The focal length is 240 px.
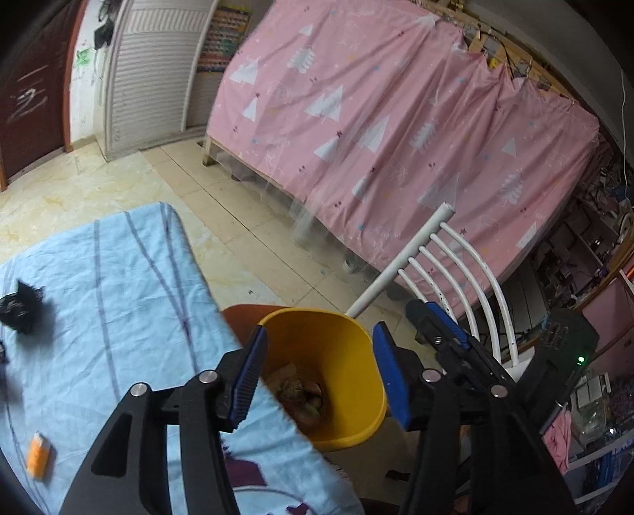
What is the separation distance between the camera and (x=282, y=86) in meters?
1.06

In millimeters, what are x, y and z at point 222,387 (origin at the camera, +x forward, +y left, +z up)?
(71, 32, -40)

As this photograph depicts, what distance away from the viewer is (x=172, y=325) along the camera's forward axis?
0.19 meters

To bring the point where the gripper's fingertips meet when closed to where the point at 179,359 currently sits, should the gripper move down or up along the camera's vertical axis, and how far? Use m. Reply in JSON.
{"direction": "down", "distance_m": 0.043}

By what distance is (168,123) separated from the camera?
148.7 centimetres

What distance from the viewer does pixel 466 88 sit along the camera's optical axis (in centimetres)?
71.0

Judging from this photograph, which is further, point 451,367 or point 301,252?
point 301,252

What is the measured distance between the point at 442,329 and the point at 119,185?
185.1 cm

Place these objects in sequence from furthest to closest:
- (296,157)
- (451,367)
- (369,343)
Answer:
(296,157), (369,343), (451,367)

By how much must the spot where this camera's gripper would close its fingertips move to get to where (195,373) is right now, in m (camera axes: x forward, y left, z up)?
(0.045, 0.104, -0.053)

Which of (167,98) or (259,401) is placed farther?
(167,98)

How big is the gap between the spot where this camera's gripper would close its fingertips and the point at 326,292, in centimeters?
117.8

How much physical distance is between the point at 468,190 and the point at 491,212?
153 mm

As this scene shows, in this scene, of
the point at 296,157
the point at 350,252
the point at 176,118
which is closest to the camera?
the point at 296,157

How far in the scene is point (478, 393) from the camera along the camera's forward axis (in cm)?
6.6

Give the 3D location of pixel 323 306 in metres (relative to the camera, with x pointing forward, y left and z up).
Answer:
(1.239, -0.026, -0.186)

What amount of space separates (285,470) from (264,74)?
1613 millimetres

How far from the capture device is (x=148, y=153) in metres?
1.45

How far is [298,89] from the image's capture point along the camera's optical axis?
1.05 metres

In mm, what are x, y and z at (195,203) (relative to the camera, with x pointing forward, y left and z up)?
(1327, 760, 411)

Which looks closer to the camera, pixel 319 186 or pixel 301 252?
pixel 319 186

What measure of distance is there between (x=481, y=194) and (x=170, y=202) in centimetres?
169.8

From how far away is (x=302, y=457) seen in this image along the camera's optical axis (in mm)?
162

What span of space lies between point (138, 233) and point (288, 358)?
1.274ft

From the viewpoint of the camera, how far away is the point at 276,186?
132.3 centimetres

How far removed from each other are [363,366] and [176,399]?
385 mm

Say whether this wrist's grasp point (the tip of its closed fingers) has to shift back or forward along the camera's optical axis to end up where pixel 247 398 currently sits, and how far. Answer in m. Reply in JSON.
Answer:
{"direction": "back", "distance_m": 0.053}
